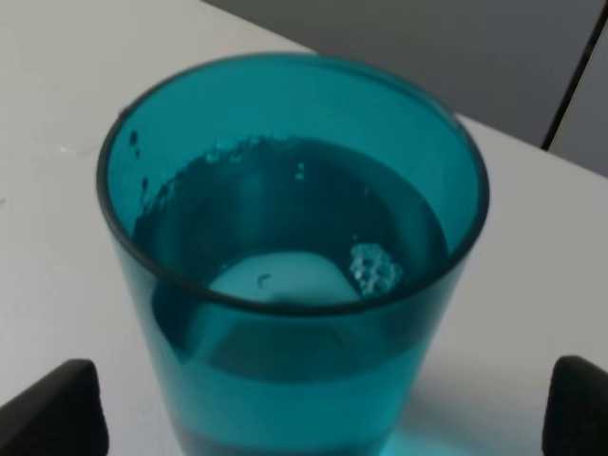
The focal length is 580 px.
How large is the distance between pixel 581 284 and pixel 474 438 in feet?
0.287

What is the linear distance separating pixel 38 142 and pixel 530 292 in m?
0.226

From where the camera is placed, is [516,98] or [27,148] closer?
[27,148]

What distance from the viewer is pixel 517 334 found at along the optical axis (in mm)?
223

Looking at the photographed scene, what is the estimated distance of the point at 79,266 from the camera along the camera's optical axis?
227 mm

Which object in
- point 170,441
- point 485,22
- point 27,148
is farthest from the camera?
point 485,22

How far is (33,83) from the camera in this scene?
0.294 m

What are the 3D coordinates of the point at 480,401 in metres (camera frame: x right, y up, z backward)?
(0.061, -0.060, -0.204)

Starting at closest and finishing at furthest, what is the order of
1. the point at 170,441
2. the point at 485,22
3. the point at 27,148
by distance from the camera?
the point at 170,441 < the point at 27,148 < the point at 485,22

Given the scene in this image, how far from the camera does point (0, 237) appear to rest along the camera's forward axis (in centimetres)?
23.3

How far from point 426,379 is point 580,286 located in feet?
0.274

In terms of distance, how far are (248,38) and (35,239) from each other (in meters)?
0.171

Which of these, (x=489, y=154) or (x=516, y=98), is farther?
(x=516, y=98)

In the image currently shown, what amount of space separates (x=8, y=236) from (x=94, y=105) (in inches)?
3.34

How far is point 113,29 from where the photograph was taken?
1.077 feet

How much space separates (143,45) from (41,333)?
18.1 cm

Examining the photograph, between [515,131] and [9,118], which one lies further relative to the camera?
[515,131]

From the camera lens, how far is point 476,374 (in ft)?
0.689

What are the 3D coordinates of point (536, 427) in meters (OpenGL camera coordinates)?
(0.079, -0.067, -0.200)

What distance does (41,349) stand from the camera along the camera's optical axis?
0.204m

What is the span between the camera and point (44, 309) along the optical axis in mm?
214

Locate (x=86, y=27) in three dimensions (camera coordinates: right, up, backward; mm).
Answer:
(-123, 114, -328)

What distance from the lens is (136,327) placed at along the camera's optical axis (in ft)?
0.693
